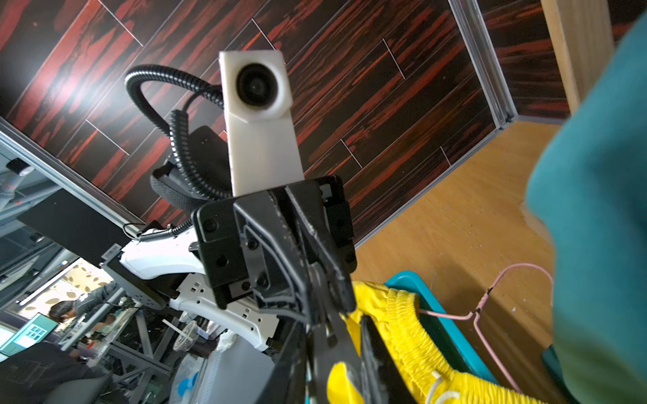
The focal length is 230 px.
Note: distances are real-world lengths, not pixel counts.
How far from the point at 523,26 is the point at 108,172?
3.496ft

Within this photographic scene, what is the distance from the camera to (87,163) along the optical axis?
600 mm

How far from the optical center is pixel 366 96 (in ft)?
2.039

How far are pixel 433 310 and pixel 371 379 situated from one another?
321mm

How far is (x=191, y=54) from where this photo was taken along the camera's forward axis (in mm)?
538

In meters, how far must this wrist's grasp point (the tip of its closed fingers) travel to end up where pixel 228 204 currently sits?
0.096

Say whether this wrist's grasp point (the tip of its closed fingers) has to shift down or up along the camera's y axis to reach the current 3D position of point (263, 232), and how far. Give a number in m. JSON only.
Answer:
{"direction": "up", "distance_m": 0.036}

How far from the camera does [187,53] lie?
0.536 m

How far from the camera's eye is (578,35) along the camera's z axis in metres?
0.254

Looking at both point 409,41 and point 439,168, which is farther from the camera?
point 439,168

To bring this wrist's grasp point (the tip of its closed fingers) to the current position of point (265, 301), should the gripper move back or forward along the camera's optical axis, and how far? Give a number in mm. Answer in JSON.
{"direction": "forward", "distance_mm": 36}

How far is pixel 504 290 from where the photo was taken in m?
0.379

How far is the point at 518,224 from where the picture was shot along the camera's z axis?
1.432ft

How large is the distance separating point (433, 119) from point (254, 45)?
20.54 inches

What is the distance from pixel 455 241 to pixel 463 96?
0.410m

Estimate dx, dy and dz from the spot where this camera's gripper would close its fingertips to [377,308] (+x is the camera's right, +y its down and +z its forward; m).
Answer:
(0.080, 0.112, 0.271)

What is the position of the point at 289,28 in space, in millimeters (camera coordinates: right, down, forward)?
(-92, -384, 541)

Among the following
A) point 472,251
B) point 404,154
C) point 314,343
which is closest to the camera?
point 314,343

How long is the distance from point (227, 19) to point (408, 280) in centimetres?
65.1

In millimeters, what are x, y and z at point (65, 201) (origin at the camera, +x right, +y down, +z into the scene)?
(-768, 3, 662)

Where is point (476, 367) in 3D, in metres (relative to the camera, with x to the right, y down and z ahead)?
(0.170, 0.178, 0.258)

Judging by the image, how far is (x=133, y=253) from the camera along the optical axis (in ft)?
1.098

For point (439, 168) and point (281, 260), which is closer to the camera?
point (281, 260)

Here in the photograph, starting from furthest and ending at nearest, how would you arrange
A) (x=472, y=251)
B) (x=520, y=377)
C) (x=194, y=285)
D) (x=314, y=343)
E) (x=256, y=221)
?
(x=472, y=251), (x=194, y=285), (x=520, y=377), (x=256, y=221), (x=314, y=343)

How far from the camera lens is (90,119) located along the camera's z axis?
563 millimetres

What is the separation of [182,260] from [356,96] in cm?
53.7

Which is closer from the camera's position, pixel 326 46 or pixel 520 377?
pixel 520 377
